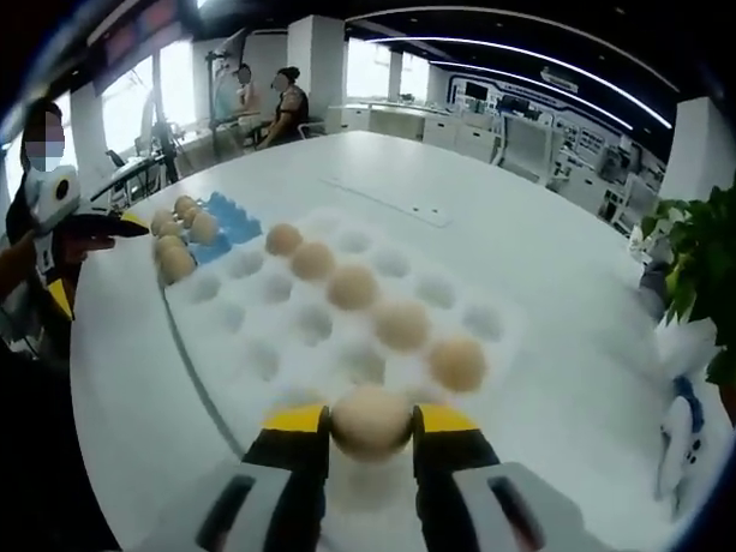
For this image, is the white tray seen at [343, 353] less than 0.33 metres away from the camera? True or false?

True

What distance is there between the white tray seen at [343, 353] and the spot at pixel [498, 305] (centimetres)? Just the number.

14.8

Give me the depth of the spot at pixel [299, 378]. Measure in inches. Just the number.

6.2

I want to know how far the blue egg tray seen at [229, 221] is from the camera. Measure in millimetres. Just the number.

322

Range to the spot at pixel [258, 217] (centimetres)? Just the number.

38.3

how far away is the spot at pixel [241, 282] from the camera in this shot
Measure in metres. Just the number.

0.223

